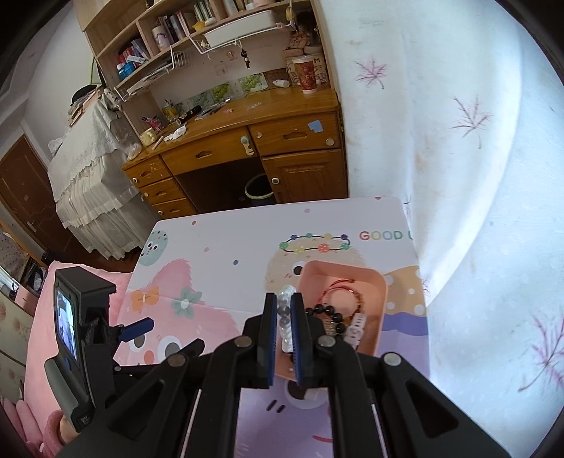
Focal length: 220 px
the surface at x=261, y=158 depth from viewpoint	33.9 in
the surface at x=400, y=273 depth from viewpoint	12.5 in
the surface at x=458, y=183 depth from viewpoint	7.6 in
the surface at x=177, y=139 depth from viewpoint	33.1 in
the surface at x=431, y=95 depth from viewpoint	5.6 in
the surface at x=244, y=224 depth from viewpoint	18.7 in
